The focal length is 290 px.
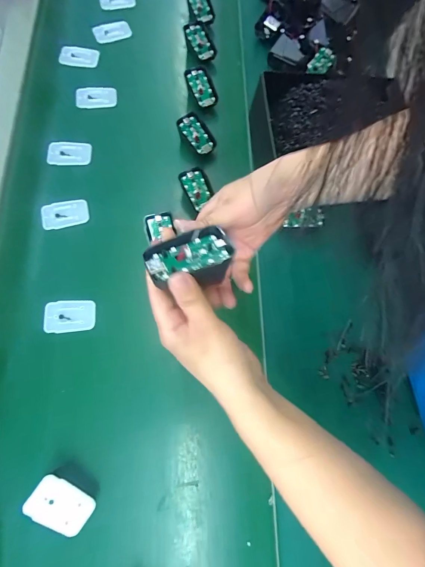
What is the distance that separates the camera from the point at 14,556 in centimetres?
35.2

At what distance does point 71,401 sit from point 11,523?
150 millimetres

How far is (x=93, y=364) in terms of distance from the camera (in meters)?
0.49

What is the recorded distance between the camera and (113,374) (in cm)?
48.8

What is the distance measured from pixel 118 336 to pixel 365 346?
16.05 inches

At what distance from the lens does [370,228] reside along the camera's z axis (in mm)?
441

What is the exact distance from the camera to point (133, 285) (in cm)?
69.4

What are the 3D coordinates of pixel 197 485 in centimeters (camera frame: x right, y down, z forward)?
(-1.9, 25.7, 37.1)

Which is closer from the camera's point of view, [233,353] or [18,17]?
[233,353]

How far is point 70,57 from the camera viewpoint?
538 mm

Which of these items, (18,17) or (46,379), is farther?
(18,17)

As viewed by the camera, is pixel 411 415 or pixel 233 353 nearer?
pixel 233 353

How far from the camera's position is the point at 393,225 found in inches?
17.07

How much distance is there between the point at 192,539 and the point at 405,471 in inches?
11.20

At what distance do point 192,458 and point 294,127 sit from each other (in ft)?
1.57

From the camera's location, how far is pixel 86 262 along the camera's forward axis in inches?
25.92

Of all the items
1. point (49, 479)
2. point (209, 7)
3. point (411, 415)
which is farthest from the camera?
point (209, 7)

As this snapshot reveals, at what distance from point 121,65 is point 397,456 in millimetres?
806

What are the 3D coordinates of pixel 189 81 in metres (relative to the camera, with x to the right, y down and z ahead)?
(-0.040, -0.354, 0.511)

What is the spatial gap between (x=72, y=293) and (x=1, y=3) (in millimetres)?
563

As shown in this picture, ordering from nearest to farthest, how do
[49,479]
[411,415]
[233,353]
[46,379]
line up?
[233,353]
[49,479]
[411,415]
[46,379]

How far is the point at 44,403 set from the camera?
17.67 inches

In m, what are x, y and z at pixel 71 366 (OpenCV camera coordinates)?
(-0.232, 0.138, 0.481)
